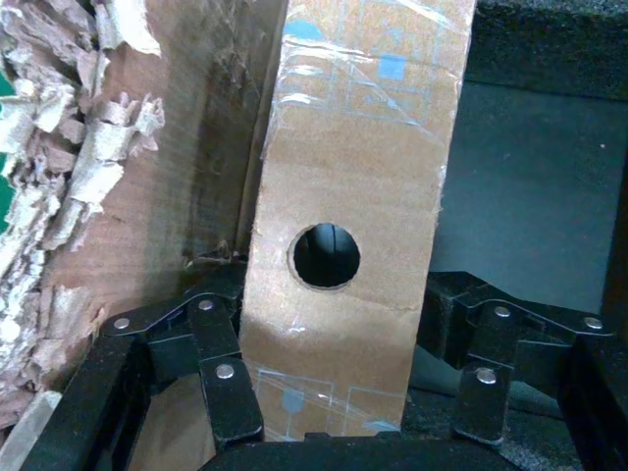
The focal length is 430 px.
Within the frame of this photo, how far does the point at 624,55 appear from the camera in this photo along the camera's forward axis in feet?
0.768

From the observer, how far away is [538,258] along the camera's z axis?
0.297 metres

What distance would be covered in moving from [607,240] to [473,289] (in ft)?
0.719

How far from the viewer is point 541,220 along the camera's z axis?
29.7 centimetres

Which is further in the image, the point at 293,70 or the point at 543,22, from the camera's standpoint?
the point at 543,22

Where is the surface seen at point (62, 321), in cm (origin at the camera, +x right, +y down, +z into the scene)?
(-5.9, 2.0, 9.7)

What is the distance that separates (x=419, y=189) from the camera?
0.121 metres

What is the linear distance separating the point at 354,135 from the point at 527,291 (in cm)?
23.3

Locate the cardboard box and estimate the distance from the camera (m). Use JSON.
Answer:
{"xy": [355, 176], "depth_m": 0.122}

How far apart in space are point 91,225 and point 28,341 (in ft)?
0.094

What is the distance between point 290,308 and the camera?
0.125 metres

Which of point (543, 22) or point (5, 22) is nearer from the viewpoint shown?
point (5, 22)

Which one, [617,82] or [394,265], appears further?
[617,82]

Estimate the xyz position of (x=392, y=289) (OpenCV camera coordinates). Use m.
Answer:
(0.022, 0.016, 0.123)

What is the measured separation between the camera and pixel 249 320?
12.6 cm

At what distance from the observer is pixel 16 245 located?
8.3cm

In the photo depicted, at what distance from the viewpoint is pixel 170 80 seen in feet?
0.399

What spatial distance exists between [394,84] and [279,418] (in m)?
0.102
